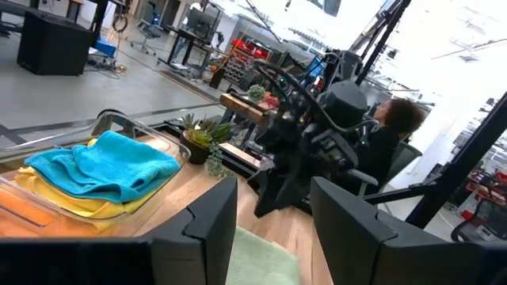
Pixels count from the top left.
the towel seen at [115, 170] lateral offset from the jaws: Left 0.219m
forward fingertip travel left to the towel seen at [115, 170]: 0.246m
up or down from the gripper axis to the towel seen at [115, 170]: Down
